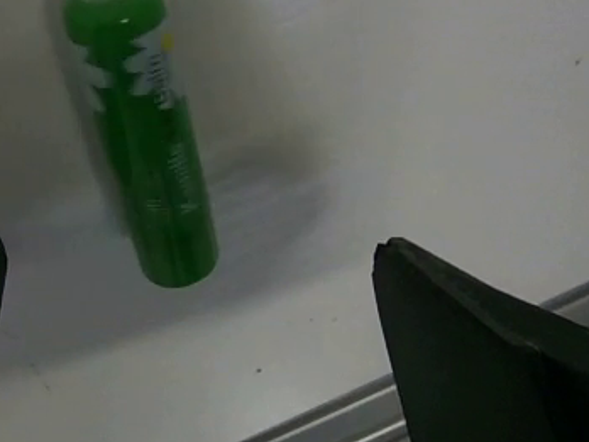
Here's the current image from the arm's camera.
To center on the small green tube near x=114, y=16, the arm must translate left.
